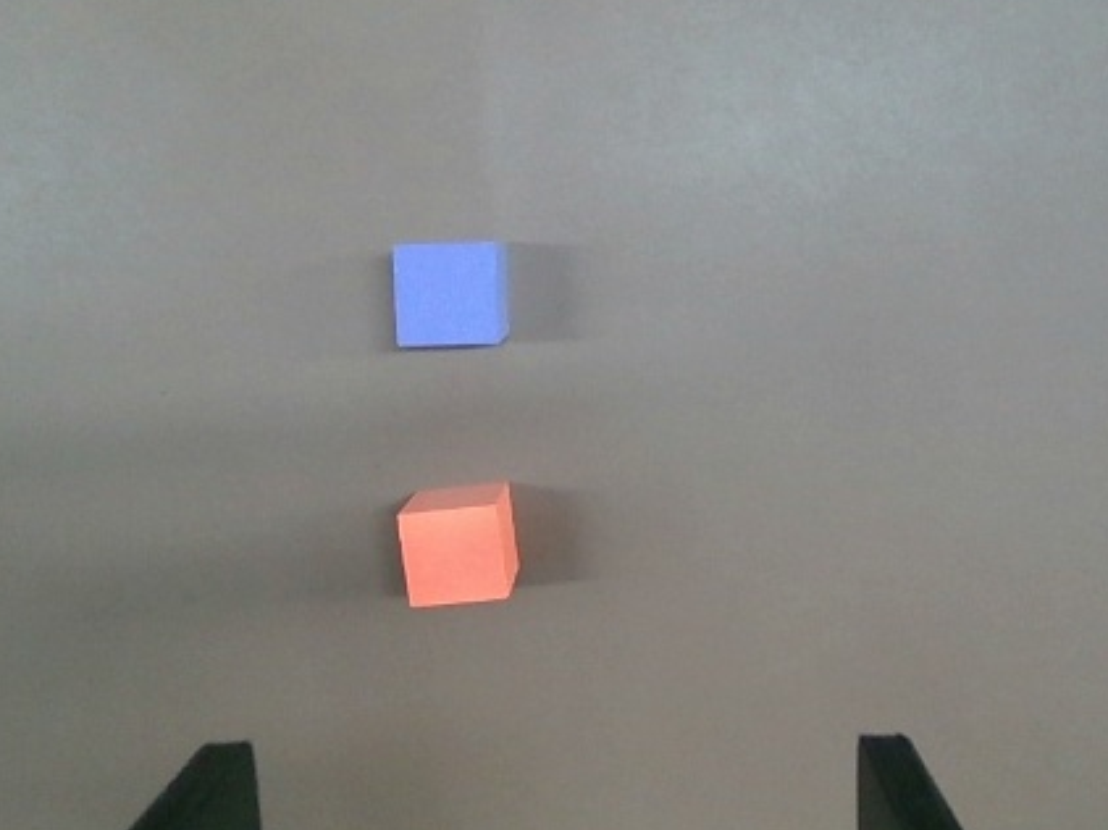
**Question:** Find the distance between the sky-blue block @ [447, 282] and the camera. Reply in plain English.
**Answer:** Somewhere near 598 millimeters.

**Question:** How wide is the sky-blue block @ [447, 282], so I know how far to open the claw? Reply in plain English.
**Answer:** Close to 65 millimeters.

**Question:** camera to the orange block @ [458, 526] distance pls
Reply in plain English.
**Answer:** Roughly 625 millimeters.

